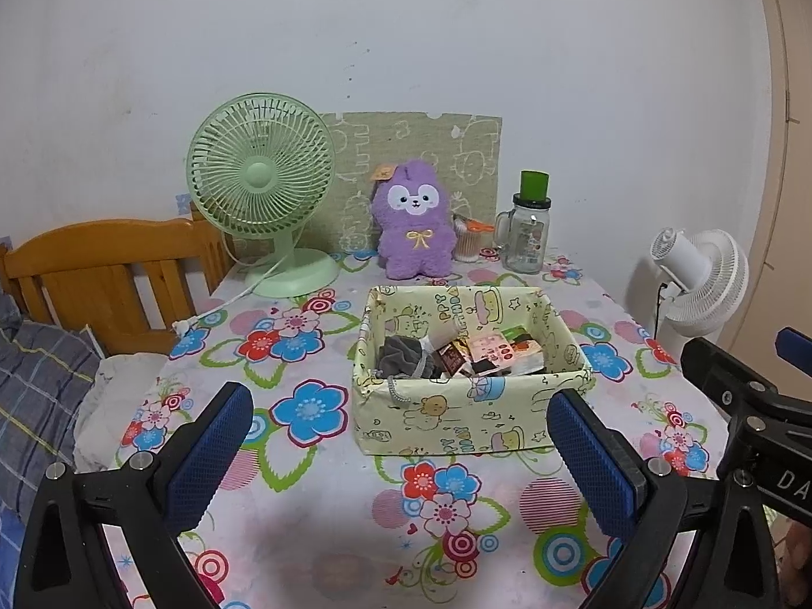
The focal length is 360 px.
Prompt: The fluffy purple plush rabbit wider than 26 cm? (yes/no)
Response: no

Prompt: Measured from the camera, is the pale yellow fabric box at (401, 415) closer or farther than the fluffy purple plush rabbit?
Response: closer

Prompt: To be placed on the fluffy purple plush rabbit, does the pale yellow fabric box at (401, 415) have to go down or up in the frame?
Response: up

